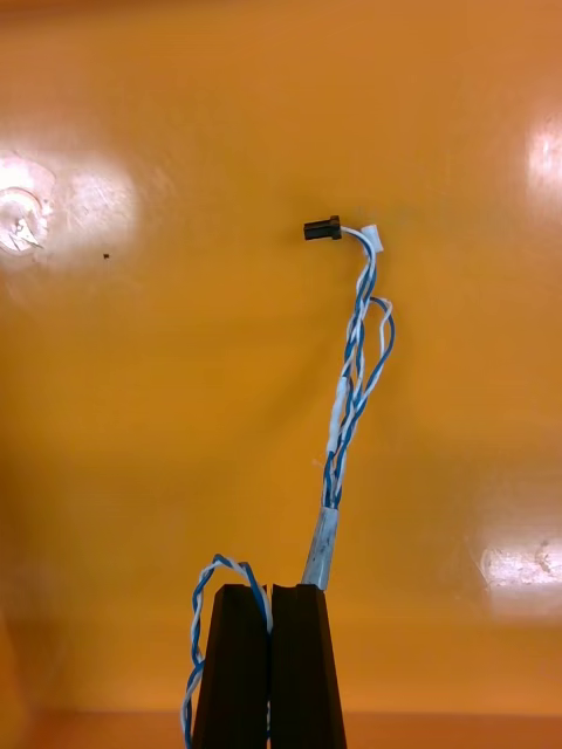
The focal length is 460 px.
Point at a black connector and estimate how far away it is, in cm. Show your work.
Position in the image: (323, 231)
Opposite edges: (303, 229), (339, 227)
Size in the image = sqrt((339 - 303)^2 + (229 - 227)^2) = 36 px
Actual size: about 1.1 cm
Depth = focal length * actual size / size in the image = 460 * 1.1 / 36 = 14.1 cm
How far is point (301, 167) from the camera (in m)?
0.14
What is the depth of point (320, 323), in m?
0.15
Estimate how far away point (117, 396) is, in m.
0.16
